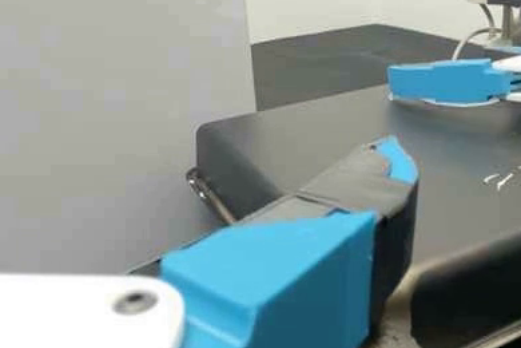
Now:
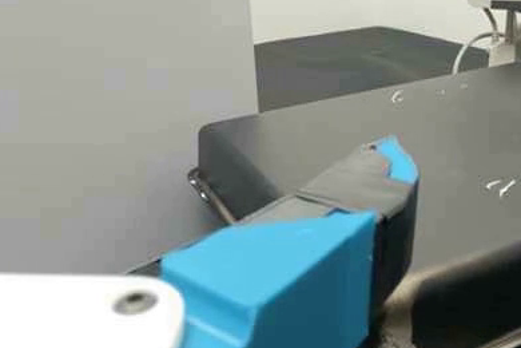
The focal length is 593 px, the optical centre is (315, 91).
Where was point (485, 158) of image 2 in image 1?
[483, 152]
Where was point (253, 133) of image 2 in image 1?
[251, 132]
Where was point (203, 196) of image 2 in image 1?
[202, 195]
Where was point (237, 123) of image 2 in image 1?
[235, 123]
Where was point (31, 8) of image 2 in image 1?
[27, 10]
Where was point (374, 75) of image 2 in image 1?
[372, 73]
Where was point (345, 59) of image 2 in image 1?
[343, 58]
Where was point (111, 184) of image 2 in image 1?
[111, 184]
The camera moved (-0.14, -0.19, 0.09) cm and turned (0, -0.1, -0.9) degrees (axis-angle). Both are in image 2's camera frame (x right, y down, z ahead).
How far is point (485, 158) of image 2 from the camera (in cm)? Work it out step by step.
In image 1: (483, 152)
Lens distortion: small
With the camera's turn undone = (483, 152) rotated by (0, 0.1, 0.9) degrees = (483, 155)
Shift in y = 155 − 158 = -3 px, too small to triangulate
Estimated depth ≈ 42.6 cm
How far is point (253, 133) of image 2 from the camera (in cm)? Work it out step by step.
In image 1: (251, 132)
Lens distortion: small
With the camera's turn undone = (251, 132) rotated by (0, 0.1, 0.9) degrees = (251, 131)
Shift in x = 251 − 253 = -2 px, too small to triangulate
Estimated depth ≈ 48.9 cm
